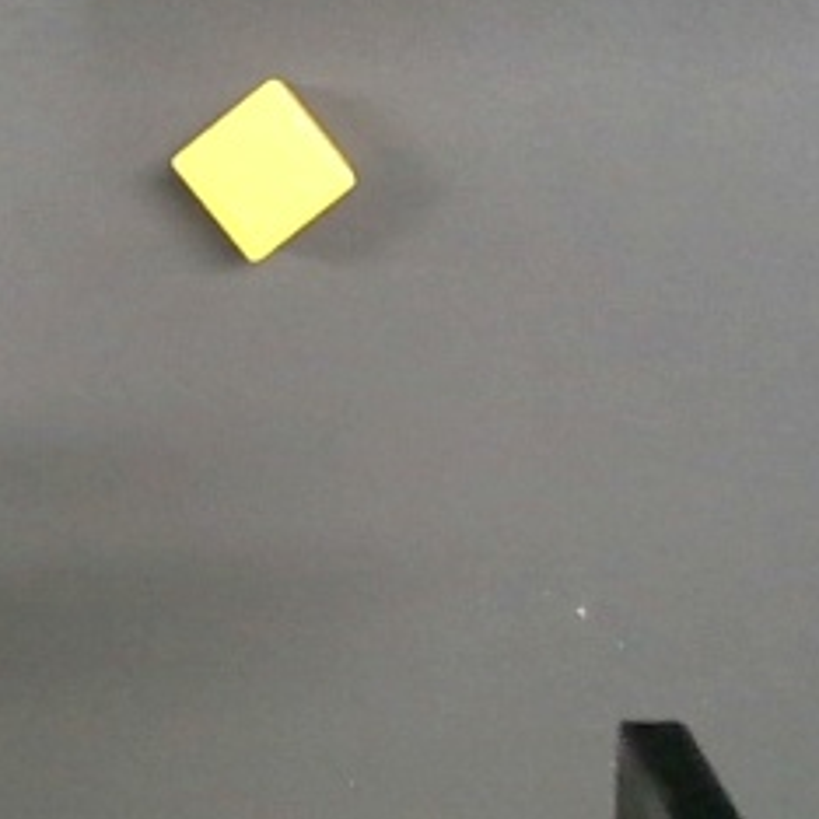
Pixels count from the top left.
From this photo, how wide is the block? (Unit: millimeters) Just the number.
Answer:
53
Give the depth of the block relative to the camera. (Unit: millimeters) Just the number.
Answer:
506
